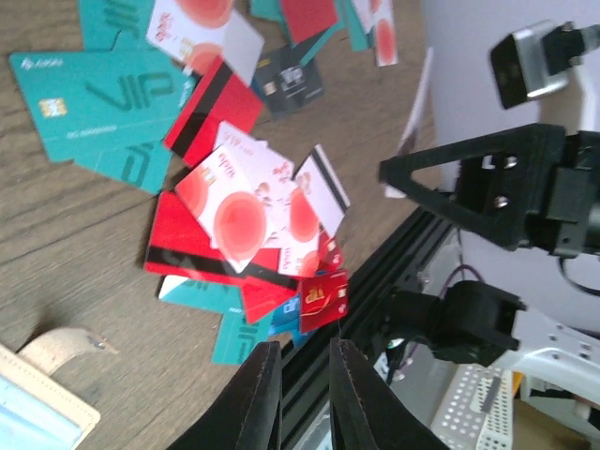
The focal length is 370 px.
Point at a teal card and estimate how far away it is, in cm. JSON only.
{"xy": [95, 102], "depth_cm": 20.9}
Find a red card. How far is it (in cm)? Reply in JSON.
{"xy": [323, 294], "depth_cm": 38.7}
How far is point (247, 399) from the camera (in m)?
0.062
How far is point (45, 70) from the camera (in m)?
0.190
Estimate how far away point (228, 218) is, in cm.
28.1
